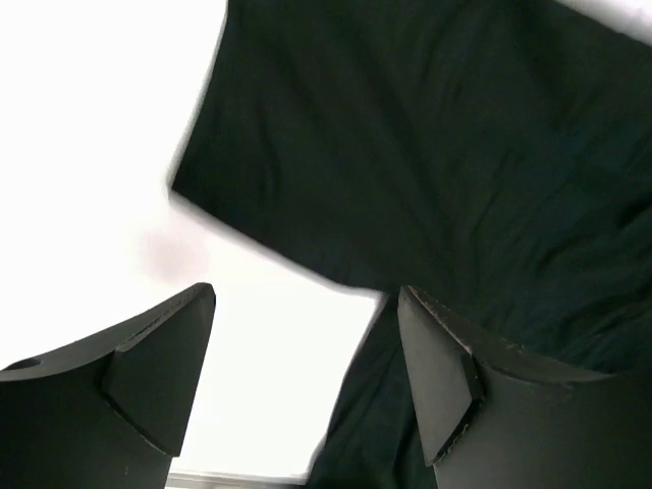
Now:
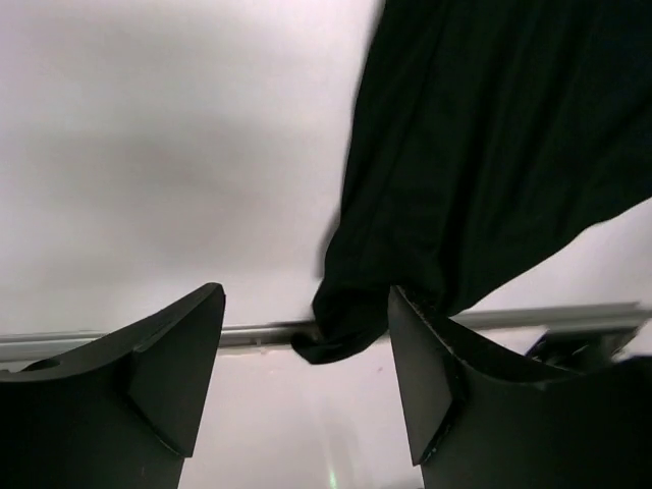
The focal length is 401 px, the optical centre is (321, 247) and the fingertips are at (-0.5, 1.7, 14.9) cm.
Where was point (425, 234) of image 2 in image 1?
[384, 450]
